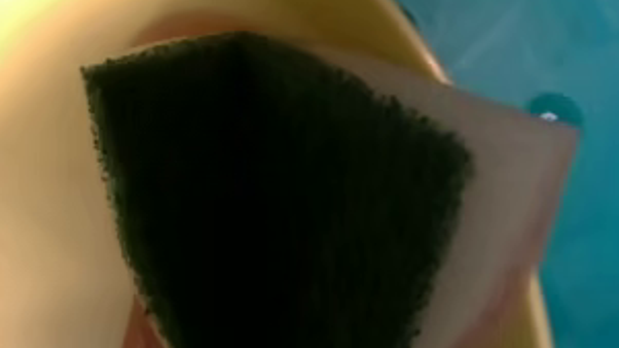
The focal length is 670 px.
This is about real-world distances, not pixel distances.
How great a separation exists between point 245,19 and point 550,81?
0.047m

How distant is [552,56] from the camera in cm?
10.2

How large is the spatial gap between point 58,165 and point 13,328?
0.028 m

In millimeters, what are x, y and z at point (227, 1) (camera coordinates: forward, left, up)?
(99, 12, 26)

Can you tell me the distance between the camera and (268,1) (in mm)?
98

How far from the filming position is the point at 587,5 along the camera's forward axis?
102 mm

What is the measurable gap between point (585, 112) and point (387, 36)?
0.033 meters

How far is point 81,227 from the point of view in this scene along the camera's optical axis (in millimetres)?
104

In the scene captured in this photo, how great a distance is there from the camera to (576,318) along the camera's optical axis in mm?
108

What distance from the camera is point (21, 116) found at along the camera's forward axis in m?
0.101

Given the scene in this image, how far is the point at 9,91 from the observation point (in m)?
0.100

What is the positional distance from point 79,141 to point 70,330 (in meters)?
0.031

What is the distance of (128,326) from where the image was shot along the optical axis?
10.7cm

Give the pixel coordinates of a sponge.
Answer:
(288, 213)

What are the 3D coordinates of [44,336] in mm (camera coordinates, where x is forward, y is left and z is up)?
(106, 43, -27)
